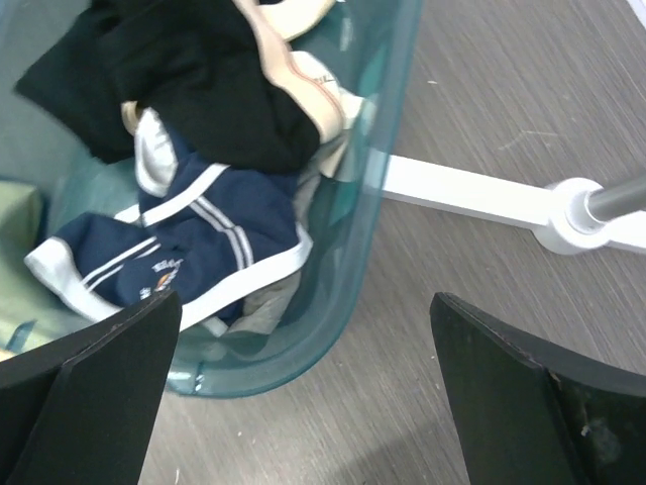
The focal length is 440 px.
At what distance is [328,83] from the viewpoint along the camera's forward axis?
1.048ft

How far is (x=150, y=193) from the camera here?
0.298 metres

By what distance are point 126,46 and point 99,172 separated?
111 millimetres

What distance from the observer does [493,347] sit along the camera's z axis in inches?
3.97

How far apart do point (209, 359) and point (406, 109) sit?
0.251m

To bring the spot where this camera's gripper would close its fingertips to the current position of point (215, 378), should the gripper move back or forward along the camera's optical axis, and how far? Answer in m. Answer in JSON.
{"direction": "forward", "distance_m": 0.084}

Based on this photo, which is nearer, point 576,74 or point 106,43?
point 106,43

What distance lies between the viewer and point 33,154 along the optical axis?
31.9cm

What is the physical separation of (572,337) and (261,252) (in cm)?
25.6

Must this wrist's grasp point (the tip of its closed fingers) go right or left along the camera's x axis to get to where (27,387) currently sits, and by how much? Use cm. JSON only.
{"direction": "left", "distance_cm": 4.1}

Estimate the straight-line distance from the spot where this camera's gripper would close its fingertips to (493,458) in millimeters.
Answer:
73

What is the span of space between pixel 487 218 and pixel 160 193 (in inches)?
9.84

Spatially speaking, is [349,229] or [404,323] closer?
[349,229]

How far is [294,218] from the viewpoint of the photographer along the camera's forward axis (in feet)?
0.953

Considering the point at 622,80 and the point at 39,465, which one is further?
the point at 622,80

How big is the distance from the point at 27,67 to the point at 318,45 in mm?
210

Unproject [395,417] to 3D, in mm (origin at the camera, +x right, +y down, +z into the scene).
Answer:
(53, 129, 322)

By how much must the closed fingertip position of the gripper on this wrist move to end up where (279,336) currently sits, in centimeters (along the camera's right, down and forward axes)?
(-2.2, 4.2, 13.8)

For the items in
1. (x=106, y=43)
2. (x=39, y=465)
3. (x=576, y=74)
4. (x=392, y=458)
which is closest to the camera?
(x=39, y=465)

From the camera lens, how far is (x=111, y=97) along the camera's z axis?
0.275 m

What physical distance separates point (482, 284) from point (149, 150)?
0.877 ft

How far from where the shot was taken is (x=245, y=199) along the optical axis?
0.277m

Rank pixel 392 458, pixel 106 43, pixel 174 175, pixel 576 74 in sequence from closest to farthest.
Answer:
pixel 106 43
pixel 174 175
pixel 392 458
pixel 576 74

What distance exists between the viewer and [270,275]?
0.938ft

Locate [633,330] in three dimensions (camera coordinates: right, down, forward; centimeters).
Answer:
(25.0, 7.1, 35.5)

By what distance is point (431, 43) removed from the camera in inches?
14.91

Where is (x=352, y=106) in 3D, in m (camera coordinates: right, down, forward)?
(0.021, -0.098, 0.317)
